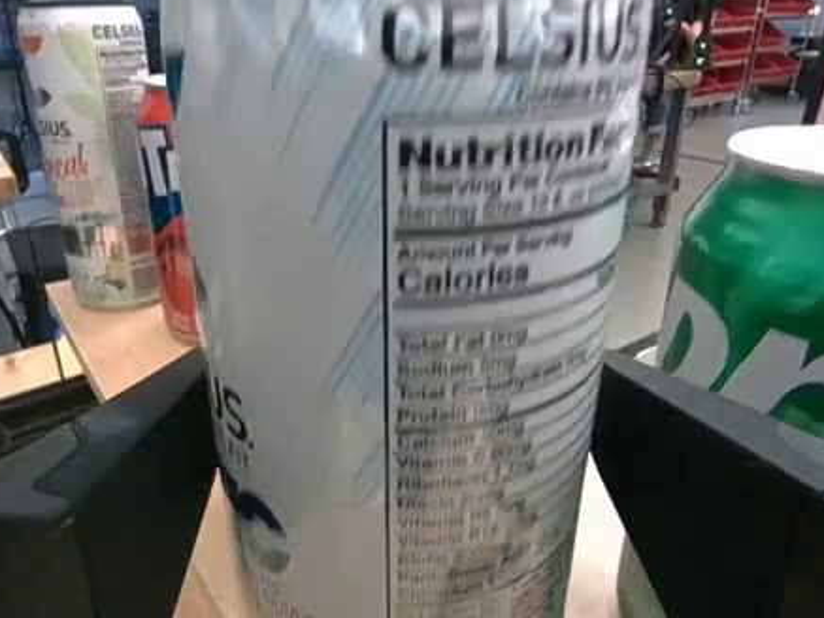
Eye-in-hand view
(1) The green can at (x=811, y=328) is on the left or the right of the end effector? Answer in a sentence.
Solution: To line up with the green can at (x=811, y=328), the gripper must shift right.
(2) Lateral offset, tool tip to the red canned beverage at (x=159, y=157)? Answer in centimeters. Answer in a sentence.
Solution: Compared with the fingertips, the red canned beverage sits off to the side by 9.6 centimeters to the left.
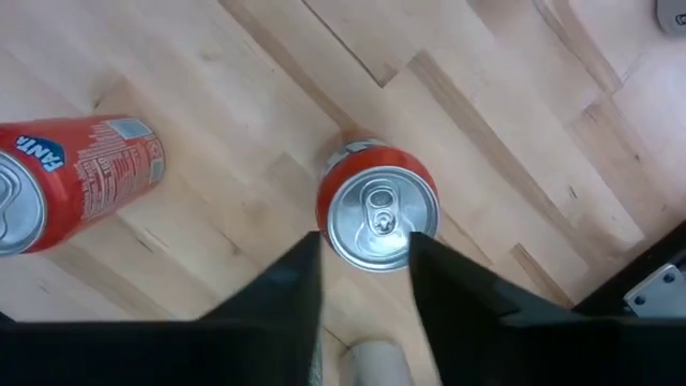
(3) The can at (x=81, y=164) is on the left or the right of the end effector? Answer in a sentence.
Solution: To line up with the can at (x=81, y=164), the gripper must shift left.
